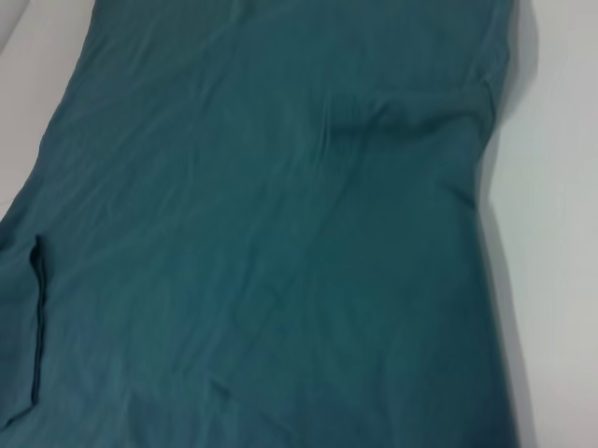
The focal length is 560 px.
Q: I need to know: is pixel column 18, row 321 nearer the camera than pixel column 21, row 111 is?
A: yes
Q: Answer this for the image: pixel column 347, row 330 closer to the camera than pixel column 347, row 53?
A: yes
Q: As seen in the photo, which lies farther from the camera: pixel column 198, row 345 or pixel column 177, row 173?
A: pixel column 177, row 173
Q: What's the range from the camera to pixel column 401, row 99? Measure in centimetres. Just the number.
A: 33.8
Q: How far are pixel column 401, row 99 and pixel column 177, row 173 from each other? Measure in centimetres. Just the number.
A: 19.7
